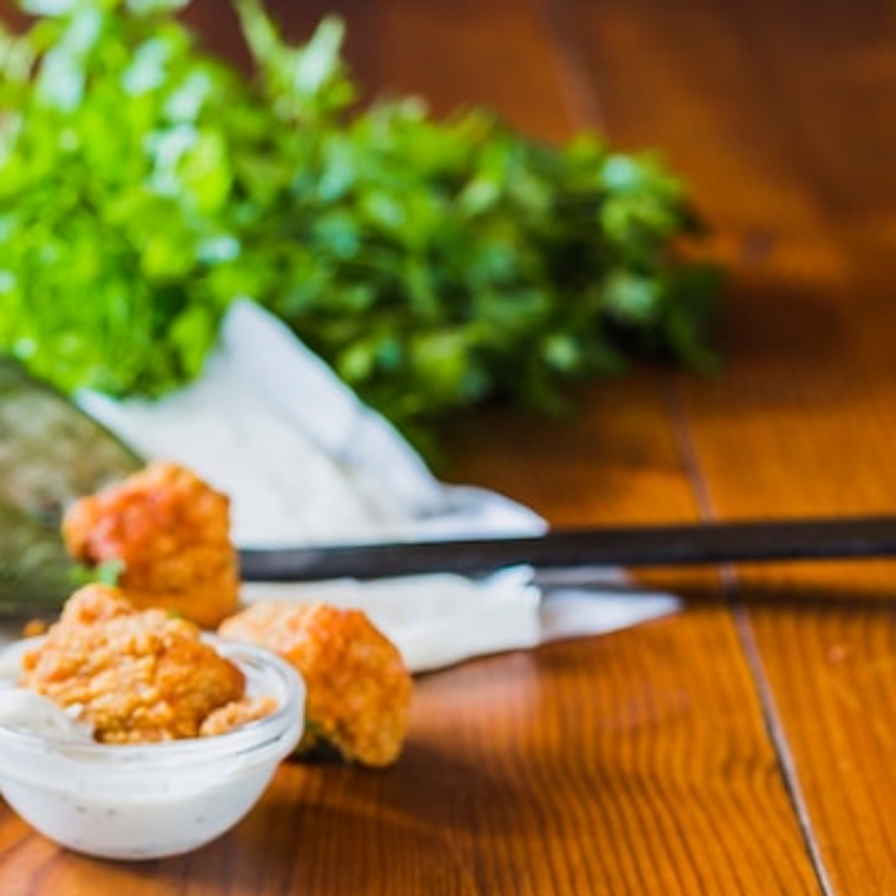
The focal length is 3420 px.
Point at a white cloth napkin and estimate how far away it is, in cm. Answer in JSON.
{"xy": [214, 433], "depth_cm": 101.7}
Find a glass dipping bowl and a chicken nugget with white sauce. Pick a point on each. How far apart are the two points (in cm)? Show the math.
Glass dipping bowl: at (127, 773), depth ≈ 78.0 cm
Chicken nugget with white sauce: at (137, 671), depth ≈ 79.4 cm
Offset in the image plane ≈ 2.2 cm
Depth offset = 79.4 - 78.0 = 1.4 cm
Distance = √(offset in the image plane² + depth offset²) = √(2.2² + 1.4²) = 2.6 cm
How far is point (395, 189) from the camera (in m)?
1.064
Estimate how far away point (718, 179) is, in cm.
126.1
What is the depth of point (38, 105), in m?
1.088
